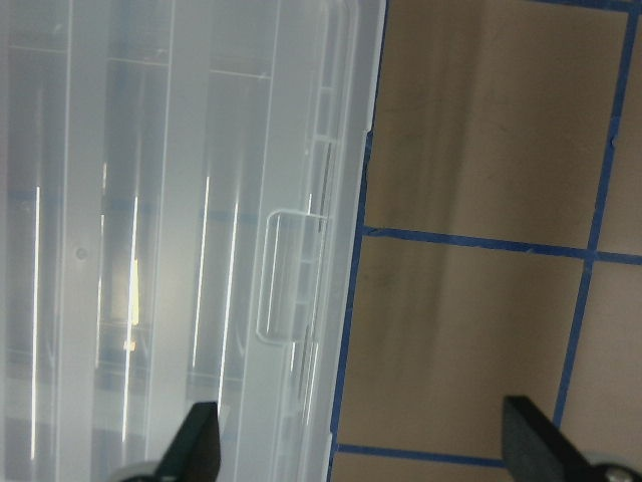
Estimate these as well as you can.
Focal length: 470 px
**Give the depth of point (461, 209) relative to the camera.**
I'd estimate 0.465 m.

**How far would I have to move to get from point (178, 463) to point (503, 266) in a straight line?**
approx 0.424 m

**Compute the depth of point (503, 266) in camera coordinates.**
The camera is 0.474 m from point (503, 266).

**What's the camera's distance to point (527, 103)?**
0.449 m.

